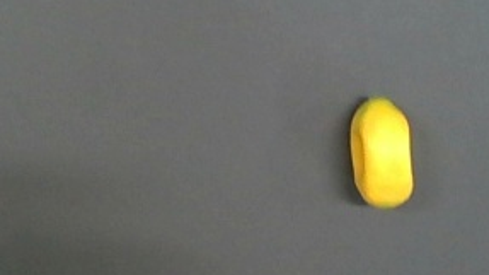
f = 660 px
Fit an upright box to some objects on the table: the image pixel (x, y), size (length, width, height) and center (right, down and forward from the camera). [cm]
yellow object: [380, 137]; [7.9, 4.1, 4.6]; [10.1, 0.9, 51.2] cm

